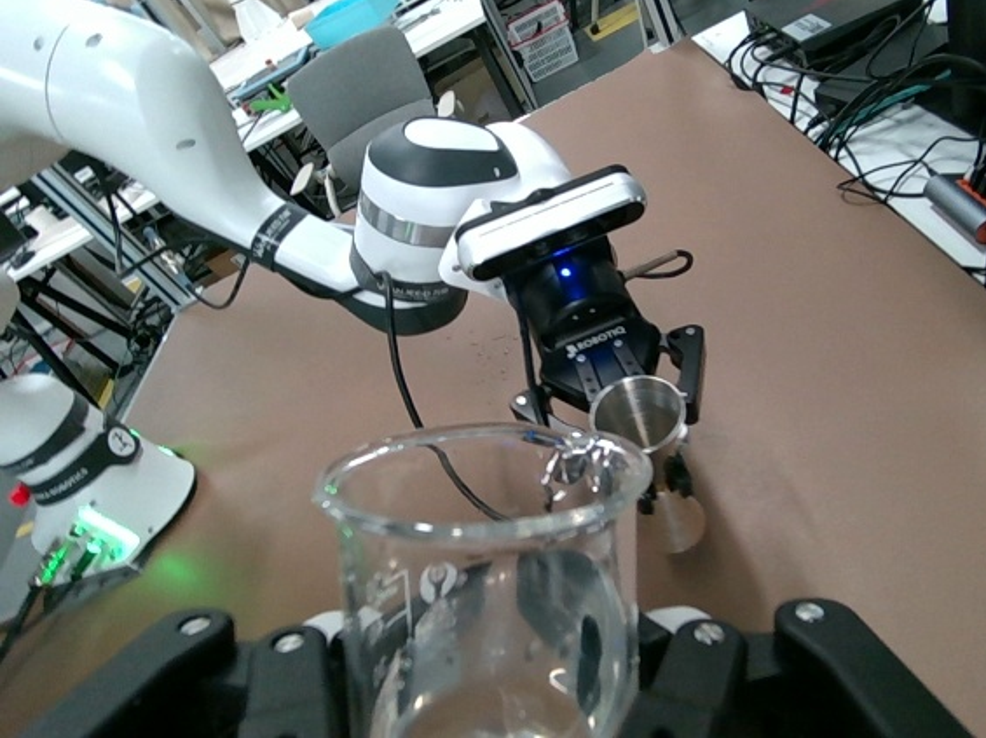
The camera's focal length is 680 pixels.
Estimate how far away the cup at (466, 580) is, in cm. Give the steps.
Actual size ≈ 4.6 cm
Opposite edges: (342, 580), (618, 580)
Size in pixels = 618 - 342 = 276 px
Distance = focal length × actual size / size in pixels = 680 × 4.6 / 276 = 11.3 cm
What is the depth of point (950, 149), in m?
0.76
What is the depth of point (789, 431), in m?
0.59
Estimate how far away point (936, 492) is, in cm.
50.0
